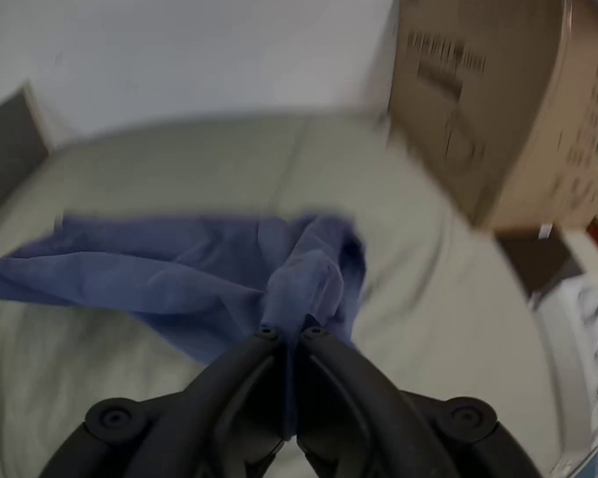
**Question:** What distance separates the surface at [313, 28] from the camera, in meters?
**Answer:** 0.567

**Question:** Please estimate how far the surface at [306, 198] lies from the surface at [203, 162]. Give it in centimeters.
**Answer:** 26.2

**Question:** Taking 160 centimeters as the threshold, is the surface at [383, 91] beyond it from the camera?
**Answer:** no

